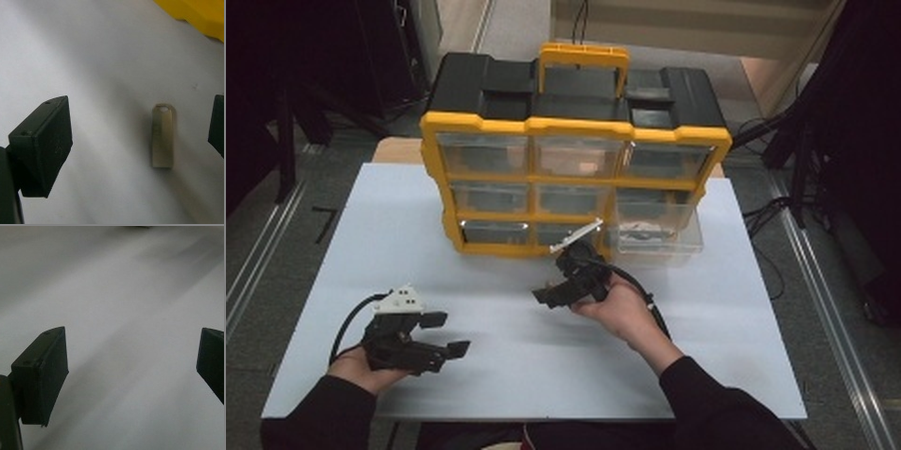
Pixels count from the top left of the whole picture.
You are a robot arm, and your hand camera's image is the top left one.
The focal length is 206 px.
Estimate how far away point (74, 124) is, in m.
0.138
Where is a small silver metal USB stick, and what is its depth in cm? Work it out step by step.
Position in the image: (162, 137)
Endpoints: (161, 167), (164, 104)
Apparent span = sqrt((164 - 161)**2 + (167 - 104)**2) = 63 px
Physical span ~ 3.9 cm
Distance from the camera = focal length * physical span / apparent span = 206 * 3.9 / 63 = 12.8 cm
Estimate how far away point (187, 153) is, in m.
0.122
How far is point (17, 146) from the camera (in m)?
0.068
